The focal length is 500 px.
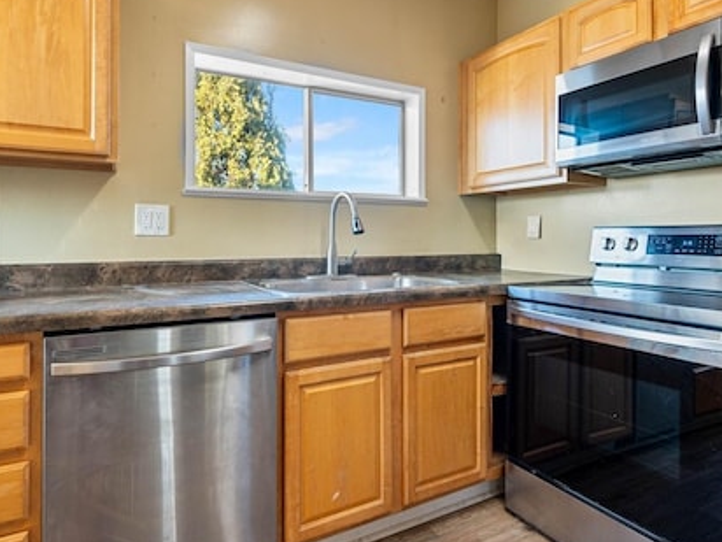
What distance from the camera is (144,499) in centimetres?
142

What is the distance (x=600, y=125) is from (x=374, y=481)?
1629 millimetres

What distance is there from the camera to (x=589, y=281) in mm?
2296

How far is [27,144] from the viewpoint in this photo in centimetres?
149

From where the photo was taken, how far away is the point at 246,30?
215 centimetres

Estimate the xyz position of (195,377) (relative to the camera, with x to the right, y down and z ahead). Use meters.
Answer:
(-0.48, 0.30, 1.45)

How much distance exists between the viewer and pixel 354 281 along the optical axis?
2.42 metres

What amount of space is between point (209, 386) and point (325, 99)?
1.59 meters

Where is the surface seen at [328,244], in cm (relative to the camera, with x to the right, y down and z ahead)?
(-16, -13, 243)

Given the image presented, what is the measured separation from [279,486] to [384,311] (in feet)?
2.20

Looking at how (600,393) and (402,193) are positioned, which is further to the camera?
(402,193)

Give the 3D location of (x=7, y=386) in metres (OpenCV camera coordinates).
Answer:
(-0.88, 0.28, 1.25)

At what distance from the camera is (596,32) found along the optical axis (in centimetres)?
206

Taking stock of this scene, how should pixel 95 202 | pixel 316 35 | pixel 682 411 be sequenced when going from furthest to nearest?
pixel 316 35
pixel 95 202
pixel 682 411

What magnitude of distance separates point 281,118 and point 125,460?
1623 mm

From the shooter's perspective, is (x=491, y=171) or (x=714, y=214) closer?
(x=714, y=214)

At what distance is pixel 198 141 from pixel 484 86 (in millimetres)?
1526

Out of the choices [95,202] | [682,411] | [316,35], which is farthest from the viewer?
[316,35]

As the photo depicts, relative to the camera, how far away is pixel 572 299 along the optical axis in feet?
5.94

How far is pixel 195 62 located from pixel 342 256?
1100 mm

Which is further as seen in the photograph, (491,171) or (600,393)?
(491,171)

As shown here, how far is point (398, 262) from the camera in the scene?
2.63 metres

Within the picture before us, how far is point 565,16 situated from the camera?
85.9 inches
